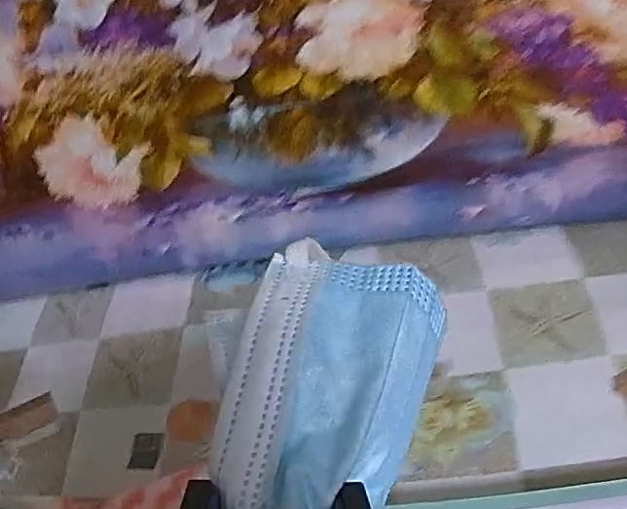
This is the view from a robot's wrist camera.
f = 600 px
How far does point [343, 193] lie from the point of view of this shot?
40.0cm

Hey, which is nearer the camera, point [294, 431] or point [162, 112]?
point [294, 431]

Camera-to-mask located at [326, 395] range?
11.7cm

what depth is point [539, 481] at
27.3cm

What depth would a depth sensor at the camera report for point [605, 427]?
28.5cm

Could you estimate how far point [323, 196] is from the camera?
40.2cm

distance the mask located at [326, 395] and point [539, 481]
21.1cm

